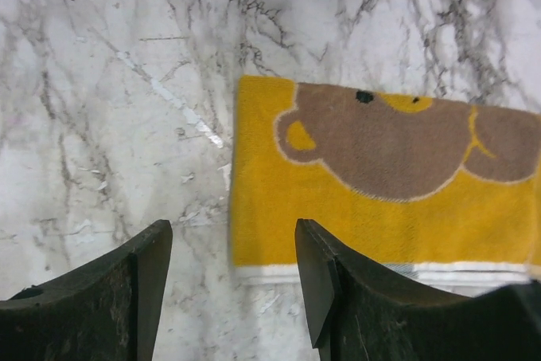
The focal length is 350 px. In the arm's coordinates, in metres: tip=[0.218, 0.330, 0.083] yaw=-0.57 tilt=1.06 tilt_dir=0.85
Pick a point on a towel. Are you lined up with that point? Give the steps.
Towel: pixel (422, 173)
Spot straight below the gripper: (208, 231)
Offset right in the picture ≈ 0.147 m
Offset up in the picture ≈ 0.040 m
Picture right, in the arm's axes = (cos(yaw), sin(yaw)) = (cos(-0.57), sin(-0.57)) = (0.842, -0.540)
Picture up, in the arm's axes = (-sin(yaw), cos(yaw)) = (0.540, 0.842)
Move = offset right × picture right + offset up × picture up = 0.147 × (0.842, -0.540) + 0.040 × (0.540, 0.842) = (0.145, -0.046) m
Goal = tip + move = (0.218, 0.330) + (0.145, -0.046) = (0.363, 0.284) m
Length of the move = √(0.145² + (-0.046)²) = 0.152 m
Lined up (within 0.02 m)? 0.152 ≥ 0.02, so no
